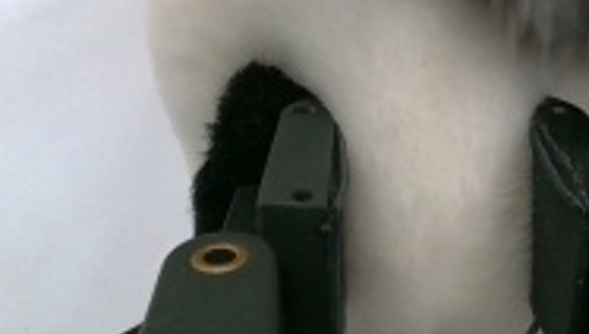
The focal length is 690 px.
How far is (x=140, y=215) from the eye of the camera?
8.13 inches

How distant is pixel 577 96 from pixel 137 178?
0.15 metres

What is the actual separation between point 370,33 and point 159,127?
0.13m

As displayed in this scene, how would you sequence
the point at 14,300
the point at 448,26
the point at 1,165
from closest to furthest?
the point at 448,26 → the point at 14,300 → the point at 1,165

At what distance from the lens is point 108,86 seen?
0.781 ft

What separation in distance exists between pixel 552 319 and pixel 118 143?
166 mm

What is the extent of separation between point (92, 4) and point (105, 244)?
107 mm

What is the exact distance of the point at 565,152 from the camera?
82 millimetres

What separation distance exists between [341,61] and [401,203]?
0.92 inches

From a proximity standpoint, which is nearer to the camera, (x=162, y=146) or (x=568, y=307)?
(x=568, y=307)

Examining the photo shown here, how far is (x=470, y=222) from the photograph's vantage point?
93mm

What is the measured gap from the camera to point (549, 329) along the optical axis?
8.5 cm

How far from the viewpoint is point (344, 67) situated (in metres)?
0.10

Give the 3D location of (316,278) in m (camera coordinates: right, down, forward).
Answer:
(0.003, 0.013, 0.080)

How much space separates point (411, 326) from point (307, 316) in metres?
0.03

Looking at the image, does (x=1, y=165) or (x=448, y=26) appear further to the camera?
(x=1, y=165)

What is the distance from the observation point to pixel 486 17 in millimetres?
93

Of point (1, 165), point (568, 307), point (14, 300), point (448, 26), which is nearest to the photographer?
point (568, 307)

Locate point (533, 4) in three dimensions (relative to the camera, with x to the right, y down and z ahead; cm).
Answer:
(3.6, -2.5, 9.9)

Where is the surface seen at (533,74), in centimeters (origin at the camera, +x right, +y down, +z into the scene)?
(3.4, -1.3, 9.2)

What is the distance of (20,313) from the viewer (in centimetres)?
19.0

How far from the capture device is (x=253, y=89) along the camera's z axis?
4.39 inches

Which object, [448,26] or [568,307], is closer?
[568,307]
